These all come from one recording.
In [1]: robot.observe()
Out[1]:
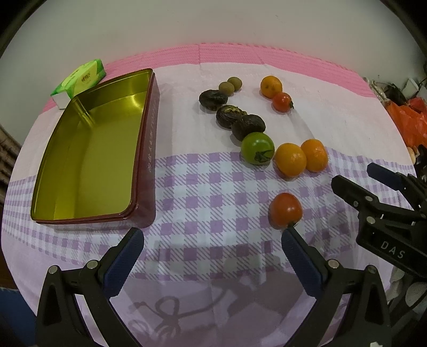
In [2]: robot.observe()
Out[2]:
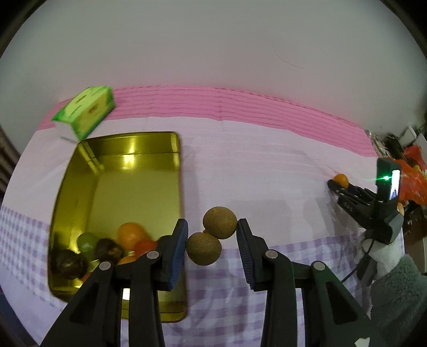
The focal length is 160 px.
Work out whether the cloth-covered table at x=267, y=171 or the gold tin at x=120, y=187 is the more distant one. My answer is the cloth-covered table.
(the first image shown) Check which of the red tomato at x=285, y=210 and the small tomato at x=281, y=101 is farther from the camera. The more distant is the small tomato.
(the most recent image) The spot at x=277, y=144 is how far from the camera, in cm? The depth is 30.9 centimeters.
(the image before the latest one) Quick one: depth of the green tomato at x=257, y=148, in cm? It's about 16.3 centimeters away.
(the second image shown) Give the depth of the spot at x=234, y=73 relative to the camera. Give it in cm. Estimated at 36.1 centimeters.
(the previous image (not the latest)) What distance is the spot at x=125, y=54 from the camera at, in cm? About 33.5 centimeters from the camera.
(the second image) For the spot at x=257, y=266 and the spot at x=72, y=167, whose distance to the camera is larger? The spot at x=72, y=167, by depth.
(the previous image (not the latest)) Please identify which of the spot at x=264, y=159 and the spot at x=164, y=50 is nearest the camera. The spot at x=264, y=159 is nearer the lens.
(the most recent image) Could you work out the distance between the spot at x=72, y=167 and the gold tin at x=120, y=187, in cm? Roughly 8.9 centimeters.
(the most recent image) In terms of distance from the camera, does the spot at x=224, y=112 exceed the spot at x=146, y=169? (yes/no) Yes.
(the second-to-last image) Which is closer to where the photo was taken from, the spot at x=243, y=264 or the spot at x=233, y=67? It looks like the spot at x=243, y=264 is nearer.
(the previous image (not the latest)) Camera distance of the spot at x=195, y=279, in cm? That's 13.5 centimeters.
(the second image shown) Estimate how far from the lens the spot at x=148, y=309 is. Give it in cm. I'd estimate 4.2 centimeters.
